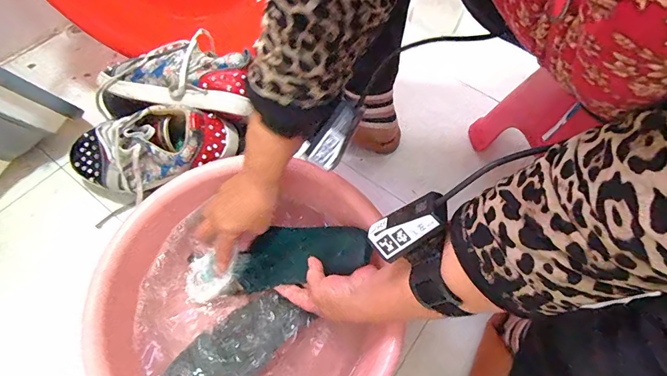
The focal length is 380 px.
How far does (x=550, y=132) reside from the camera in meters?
0.48

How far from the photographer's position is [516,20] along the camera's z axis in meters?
0.23

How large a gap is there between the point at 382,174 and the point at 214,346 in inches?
15.02

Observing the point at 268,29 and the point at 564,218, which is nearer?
the point at 564,218

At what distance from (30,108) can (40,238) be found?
0.19 meters

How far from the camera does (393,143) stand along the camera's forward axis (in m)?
0.65

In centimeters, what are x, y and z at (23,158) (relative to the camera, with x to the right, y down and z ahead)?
(-49.7, -4.8, 60.1)

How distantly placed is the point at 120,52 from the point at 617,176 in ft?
2.74

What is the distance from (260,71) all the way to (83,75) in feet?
1.91

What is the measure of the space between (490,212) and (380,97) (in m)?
0.34

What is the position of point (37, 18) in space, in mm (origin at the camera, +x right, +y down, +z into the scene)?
(-578, -331, 732)

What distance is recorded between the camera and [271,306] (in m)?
0.47

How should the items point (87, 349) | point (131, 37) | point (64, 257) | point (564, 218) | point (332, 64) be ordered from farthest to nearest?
point (131, 37) → point (64, 257) → point (87, 349) → point (332, 64) → point (564, 218)

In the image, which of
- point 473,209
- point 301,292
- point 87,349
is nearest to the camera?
point 473,209

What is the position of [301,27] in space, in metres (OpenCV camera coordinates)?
(-0.024, -0.124, 0.289)

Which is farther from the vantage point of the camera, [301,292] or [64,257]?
[64,257]

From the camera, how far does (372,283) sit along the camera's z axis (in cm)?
38.2

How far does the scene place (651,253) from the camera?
16.1 cm

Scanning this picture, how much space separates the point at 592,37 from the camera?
0.15 meters

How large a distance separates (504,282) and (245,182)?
0.878ft

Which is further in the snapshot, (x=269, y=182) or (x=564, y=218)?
(x=269, y=182)

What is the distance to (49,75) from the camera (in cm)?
70.8

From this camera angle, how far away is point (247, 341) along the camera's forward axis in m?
0.44
